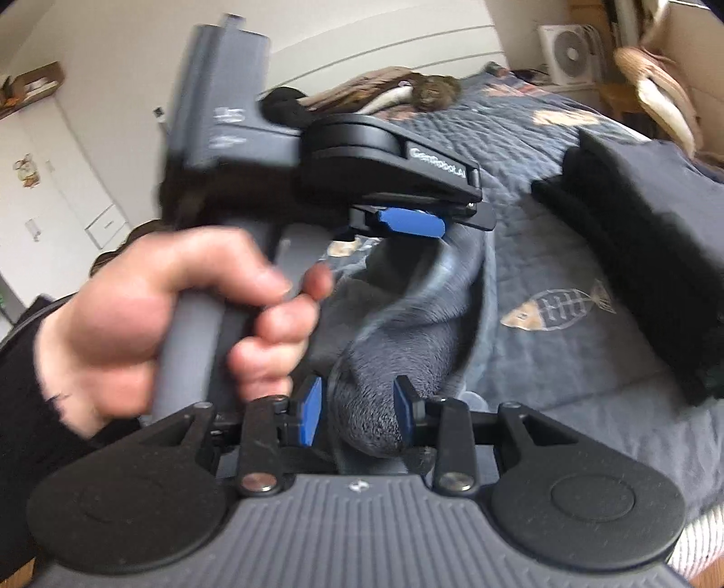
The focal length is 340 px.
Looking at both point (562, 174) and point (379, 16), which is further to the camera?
point (379, 16)

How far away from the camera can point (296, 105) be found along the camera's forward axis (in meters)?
1.276

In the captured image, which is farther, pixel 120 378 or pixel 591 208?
pixel 591 208

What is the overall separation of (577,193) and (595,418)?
0.316m

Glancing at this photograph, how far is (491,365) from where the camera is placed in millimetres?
315

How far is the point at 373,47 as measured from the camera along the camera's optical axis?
4.388ft

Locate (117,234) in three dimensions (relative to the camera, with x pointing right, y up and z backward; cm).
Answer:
(-182.2, 52.1, -202.8)

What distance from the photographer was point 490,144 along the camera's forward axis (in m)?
0.696

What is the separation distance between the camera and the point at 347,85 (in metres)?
1.273

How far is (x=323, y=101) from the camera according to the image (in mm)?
1290

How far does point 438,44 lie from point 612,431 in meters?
1.806

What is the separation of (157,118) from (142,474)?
2360 millimetres

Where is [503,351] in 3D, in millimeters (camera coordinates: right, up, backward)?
(149, -49, -320)

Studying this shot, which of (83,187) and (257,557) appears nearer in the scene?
(257,557)

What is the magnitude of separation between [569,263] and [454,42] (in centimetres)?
159.6

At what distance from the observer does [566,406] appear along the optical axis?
0.248m

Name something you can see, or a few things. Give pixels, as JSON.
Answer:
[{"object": "towel", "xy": [407, 335]}]

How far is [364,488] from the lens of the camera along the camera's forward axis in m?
0.055
